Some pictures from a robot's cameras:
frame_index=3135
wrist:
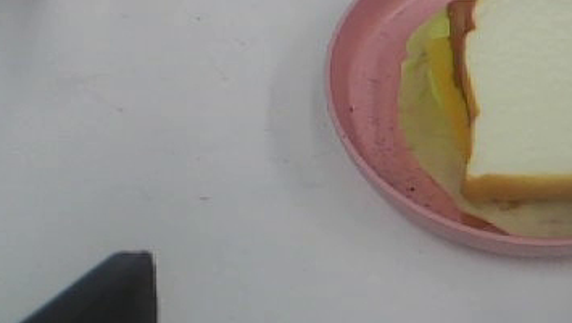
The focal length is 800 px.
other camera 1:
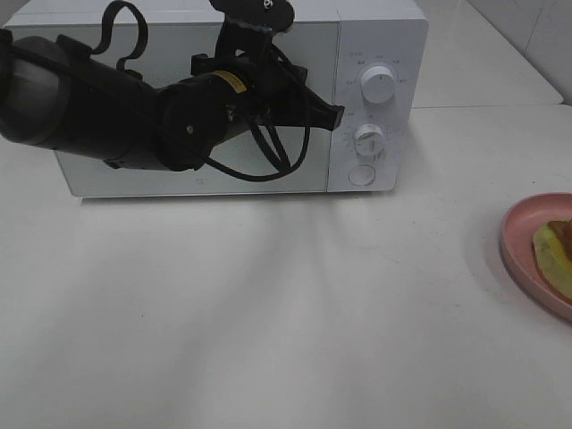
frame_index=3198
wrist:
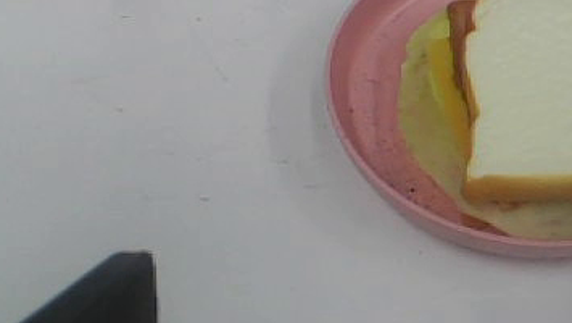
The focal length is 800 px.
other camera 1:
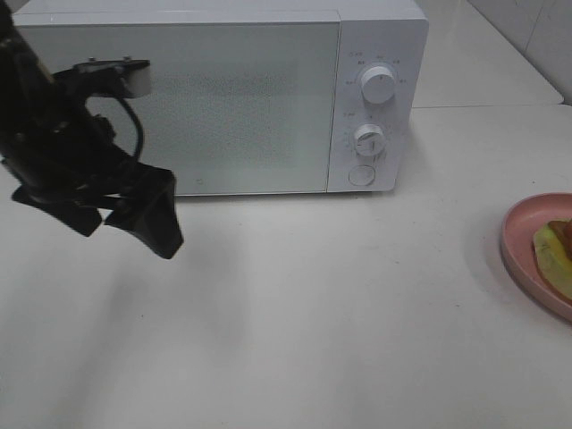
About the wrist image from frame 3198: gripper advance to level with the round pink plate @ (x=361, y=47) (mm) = 340
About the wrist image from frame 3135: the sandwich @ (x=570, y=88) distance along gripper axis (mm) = 260
